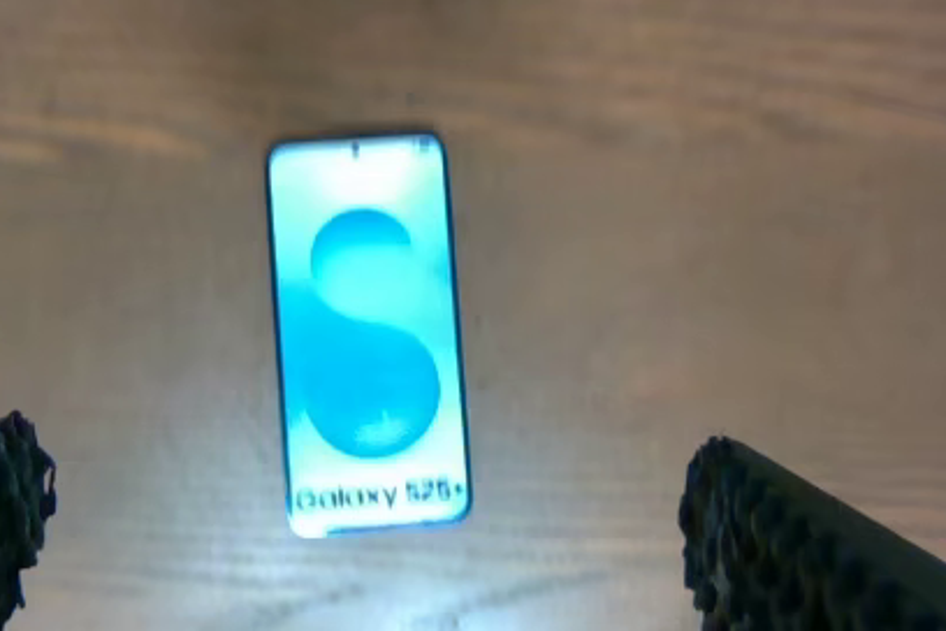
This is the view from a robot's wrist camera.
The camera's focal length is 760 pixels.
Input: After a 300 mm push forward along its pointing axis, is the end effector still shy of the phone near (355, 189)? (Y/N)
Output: N
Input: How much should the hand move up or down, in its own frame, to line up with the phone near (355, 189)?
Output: down: 55 mm
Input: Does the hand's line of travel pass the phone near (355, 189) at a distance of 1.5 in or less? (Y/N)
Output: N
